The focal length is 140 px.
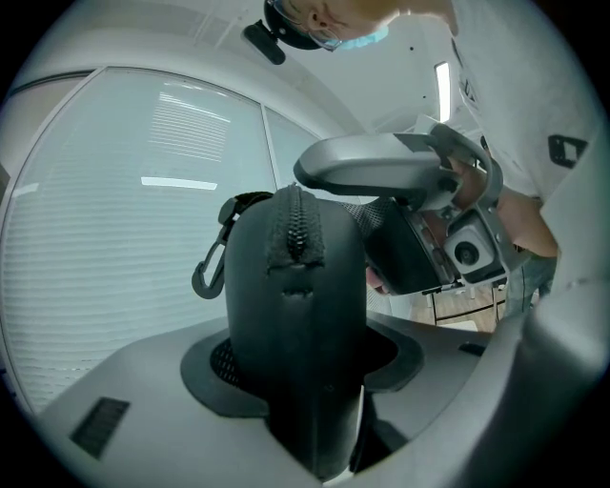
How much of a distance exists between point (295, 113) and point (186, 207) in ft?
4.73

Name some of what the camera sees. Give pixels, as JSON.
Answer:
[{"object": "clip", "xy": [211, 268]}, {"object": "zipper", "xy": [296, 230]}, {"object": "glasses case", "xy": [296, 315]}]

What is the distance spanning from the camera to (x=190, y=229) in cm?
37.6

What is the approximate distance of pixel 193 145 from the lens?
1.395 feet

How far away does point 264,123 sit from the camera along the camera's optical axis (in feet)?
2.52

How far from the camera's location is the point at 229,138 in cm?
56.0

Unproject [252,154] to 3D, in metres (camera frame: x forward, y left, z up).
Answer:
(0.636, 0.273, 0.444)

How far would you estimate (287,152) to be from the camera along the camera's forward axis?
847 millimetres

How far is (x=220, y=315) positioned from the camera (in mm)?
372

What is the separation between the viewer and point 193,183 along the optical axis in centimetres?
40.9

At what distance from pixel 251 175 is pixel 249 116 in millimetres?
507

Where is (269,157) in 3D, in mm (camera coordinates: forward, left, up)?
(710, 202, 467)

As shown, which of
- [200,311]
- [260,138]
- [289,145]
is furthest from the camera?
[289,145]

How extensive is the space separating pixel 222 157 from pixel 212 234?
35.7cm

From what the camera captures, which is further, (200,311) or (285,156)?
(285,156)

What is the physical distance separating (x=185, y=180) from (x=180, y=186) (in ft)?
0.10

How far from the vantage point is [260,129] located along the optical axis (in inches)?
28.76
